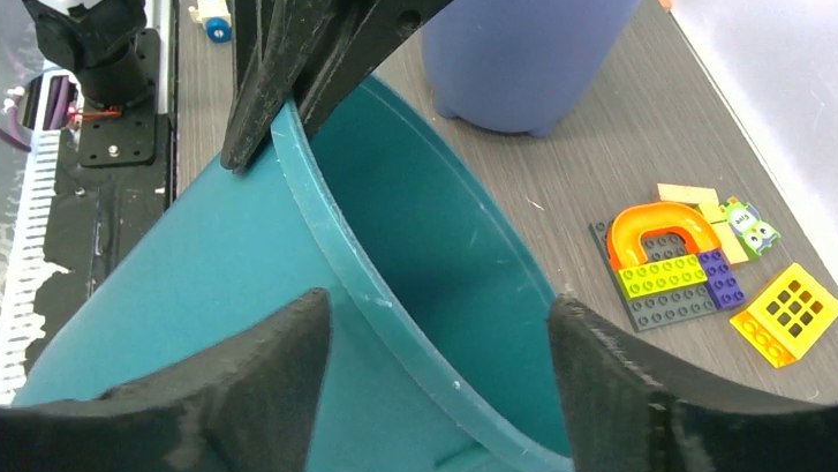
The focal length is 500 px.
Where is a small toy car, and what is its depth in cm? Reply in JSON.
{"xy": [757, 234], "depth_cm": 56.5}
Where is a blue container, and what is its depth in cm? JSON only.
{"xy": [438, 290], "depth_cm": 34.1}
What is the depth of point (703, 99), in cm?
68.9
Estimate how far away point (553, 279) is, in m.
0.519
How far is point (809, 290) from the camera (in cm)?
52.1
